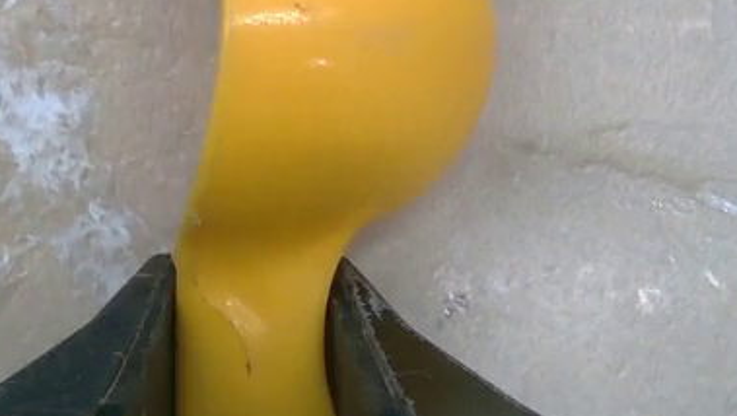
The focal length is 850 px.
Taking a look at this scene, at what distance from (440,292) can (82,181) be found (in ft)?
0.23

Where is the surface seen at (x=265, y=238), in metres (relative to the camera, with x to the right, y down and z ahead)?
(-0.015, 0.004, 0.123)

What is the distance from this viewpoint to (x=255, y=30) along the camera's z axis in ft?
0.35

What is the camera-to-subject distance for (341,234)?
12.6 cm

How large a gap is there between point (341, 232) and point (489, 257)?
0.129 feet

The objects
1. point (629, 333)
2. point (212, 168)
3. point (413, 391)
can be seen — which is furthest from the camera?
point (629, 333)

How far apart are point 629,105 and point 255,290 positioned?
80 mm

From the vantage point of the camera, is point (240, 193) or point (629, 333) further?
point (629, 333)

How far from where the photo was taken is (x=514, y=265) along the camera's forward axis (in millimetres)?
156

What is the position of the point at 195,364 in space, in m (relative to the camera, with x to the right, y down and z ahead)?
(-0.026, 0.023, 0.123)

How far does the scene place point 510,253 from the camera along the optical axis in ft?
0.51

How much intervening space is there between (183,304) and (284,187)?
0.03 m

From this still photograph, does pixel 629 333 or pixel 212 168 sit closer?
pixel 212 168

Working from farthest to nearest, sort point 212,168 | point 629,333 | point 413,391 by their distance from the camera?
1. point 629,333
2. point 212,168
3. point 413,391

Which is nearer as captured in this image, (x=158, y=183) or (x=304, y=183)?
(x=304, y=183)

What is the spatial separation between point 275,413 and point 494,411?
44 mm

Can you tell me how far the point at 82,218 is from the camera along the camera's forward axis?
15.4cm

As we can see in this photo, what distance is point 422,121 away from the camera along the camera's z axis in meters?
0.12

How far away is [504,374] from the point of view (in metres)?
0.15

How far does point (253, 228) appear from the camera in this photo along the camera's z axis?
120 mm

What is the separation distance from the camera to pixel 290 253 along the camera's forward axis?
0.12 metres

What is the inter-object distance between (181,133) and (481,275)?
6.1 centimetres

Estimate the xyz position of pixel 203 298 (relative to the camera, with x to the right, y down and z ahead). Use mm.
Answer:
(-25, 13, 123)
